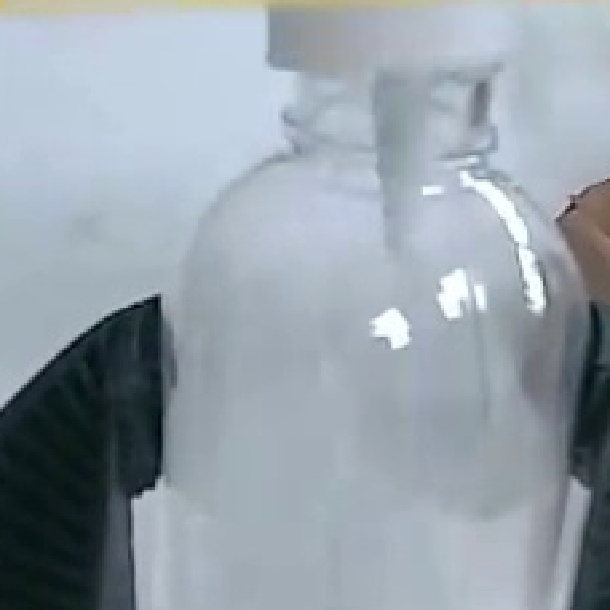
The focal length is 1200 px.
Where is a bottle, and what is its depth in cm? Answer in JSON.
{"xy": [375, 314], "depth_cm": 12.1}
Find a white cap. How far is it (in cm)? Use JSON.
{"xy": [434, 33], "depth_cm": 11.4}
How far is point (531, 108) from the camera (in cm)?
38.8
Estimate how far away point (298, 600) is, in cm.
13.2
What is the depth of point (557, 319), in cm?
12.7
